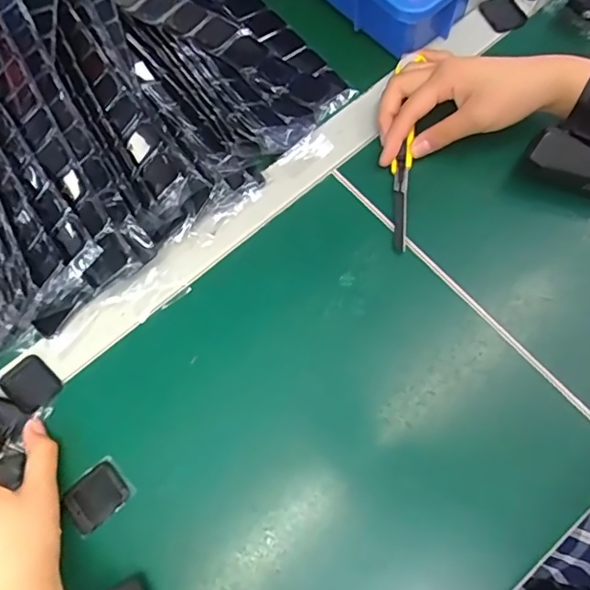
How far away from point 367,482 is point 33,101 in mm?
449

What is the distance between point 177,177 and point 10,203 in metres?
0.132

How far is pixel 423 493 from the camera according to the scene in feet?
1.672

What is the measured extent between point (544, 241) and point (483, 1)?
25.3 cm

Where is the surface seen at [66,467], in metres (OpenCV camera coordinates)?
(-0.165, 0.125, 0.392)

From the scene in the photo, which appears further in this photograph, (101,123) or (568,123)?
(101,123)

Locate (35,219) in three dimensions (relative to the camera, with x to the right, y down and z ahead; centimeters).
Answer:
(-19.8, -5.8, 40.3)

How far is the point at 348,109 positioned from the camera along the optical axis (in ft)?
1.512

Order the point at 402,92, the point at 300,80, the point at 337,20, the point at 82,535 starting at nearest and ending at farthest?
the point at 82,535 → the point at 402,92 → the point at 300,80 → the point at 337,20

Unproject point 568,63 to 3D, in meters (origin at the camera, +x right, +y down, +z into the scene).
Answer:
(0.200, -0.169, 0.375)

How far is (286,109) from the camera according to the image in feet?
1.469

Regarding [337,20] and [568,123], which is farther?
[337,20]

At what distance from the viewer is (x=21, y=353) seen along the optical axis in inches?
16.16

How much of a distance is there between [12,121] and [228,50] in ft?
0.631

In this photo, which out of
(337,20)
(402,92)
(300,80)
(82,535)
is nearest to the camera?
(82,535)

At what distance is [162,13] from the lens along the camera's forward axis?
48.0cm

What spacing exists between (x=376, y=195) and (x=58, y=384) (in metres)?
0.289

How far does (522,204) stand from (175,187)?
0.920 feet

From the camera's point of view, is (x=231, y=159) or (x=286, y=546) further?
(x=286, y=546)

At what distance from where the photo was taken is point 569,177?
390 millimetres

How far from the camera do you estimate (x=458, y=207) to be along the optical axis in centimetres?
43.8

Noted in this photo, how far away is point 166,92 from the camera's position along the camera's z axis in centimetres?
45.7

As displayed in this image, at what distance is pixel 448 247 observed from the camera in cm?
44.9
